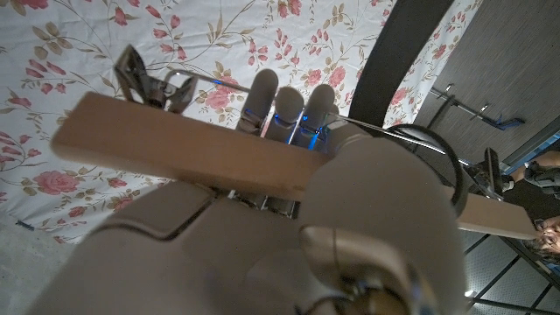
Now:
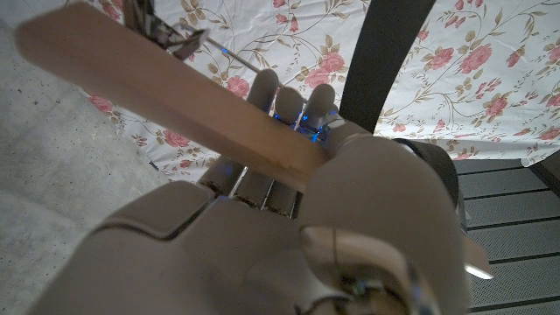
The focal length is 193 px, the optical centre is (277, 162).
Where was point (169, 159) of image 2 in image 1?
[50, 212]
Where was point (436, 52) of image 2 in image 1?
[309, 72]
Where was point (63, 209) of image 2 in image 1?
out of view
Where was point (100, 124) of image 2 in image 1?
out of view
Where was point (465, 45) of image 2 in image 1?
[327, 67]
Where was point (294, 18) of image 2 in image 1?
[180, 48]
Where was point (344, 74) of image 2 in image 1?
[241, 95]
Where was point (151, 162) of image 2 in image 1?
[20, 221]
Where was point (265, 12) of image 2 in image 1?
[147, 42]
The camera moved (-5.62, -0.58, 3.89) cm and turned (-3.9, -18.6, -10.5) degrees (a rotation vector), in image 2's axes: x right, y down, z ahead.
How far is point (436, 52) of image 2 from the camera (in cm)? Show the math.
In image 1: (309, 72)
Lens distortion: small, but non-square pixels can throw off triangulation
Depth by eye: about 45.6 cm
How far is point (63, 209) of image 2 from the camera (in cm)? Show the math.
In image 1: out of view, so can't triangulate
Depth by eye: about 53.0 cm
